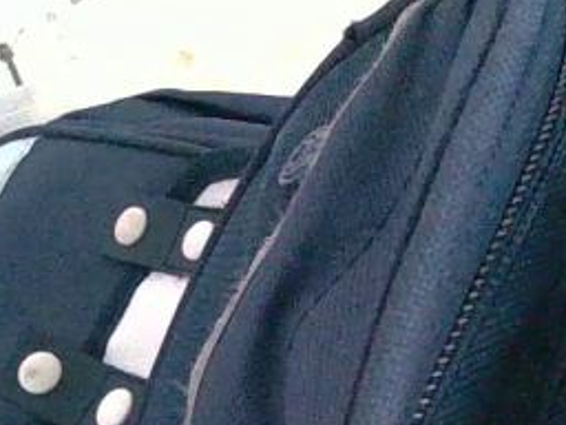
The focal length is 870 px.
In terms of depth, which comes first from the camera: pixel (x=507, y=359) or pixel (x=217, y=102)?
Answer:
Pixel (x=507, y=359).
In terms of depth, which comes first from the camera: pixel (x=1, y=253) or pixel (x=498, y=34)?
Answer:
Pixel (x=498, y=34).
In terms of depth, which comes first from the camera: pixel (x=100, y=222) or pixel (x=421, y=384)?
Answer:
Pixel (x=421, y=384).
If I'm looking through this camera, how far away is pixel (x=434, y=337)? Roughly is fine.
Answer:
Roughly 9 cm.
